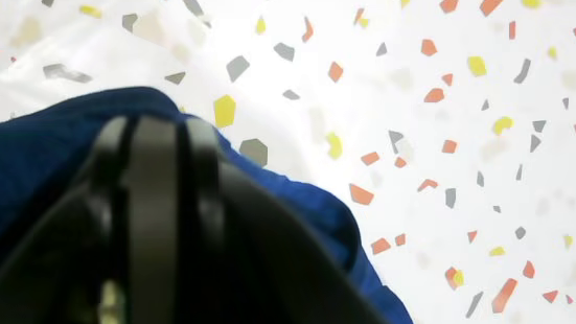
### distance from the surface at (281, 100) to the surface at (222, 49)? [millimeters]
37 millimeters

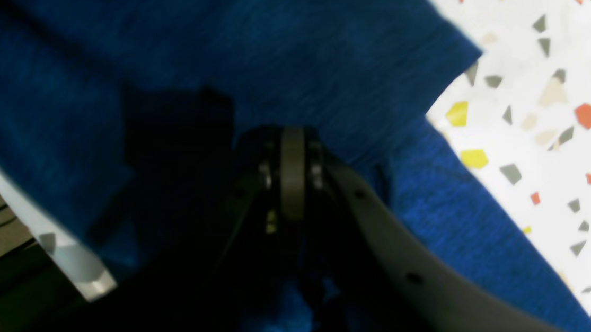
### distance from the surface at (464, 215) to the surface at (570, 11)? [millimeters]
108 millimeters

